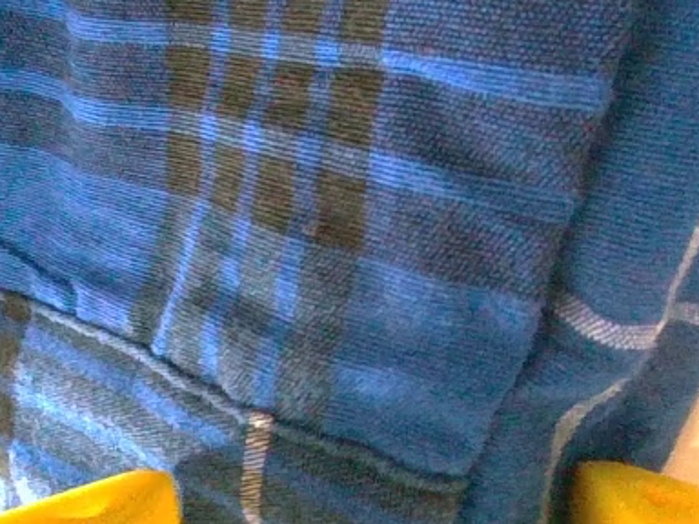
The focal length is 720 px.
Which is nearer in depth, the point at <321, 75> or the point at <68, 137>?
The point at <321, 75> sits closer.

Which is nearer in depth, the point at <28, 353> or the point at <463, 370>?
The point at <463, 370> sits closer.

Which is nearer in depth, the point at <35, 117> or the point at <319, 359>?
The point at <319, 359> sits closer.

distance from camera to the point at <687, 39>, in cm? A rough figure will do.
7 centimetres or so.

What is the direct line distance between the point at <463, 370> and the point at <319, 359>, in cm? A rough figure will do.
I'd say 2 centimetres.

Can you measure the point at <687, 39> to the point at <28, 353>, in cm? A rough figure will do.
11 centimetres

